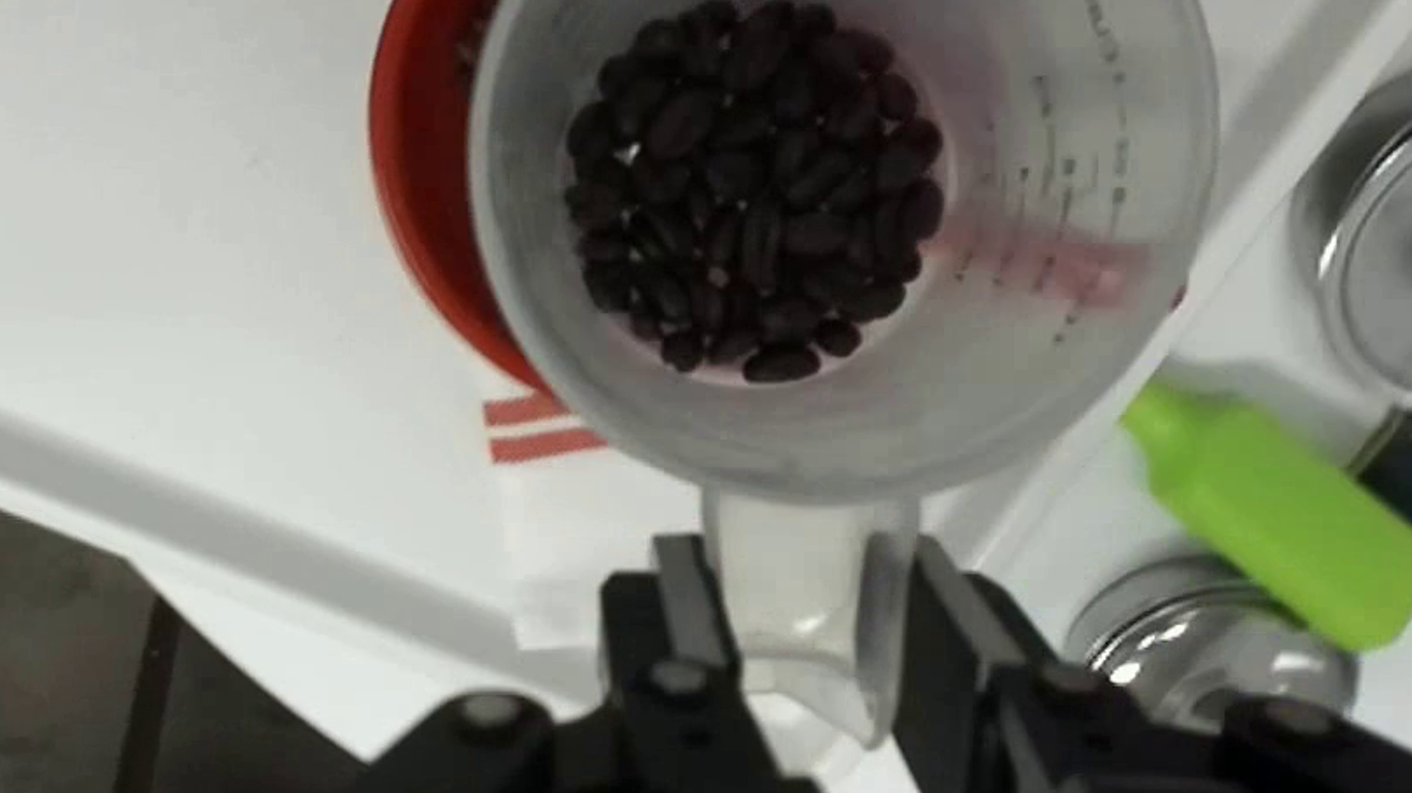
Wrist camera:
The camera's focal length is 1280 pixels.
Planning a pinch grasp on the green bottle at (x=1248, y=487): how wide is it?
39 mm.
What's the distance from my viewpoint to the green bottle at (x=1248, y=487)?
378 mm.
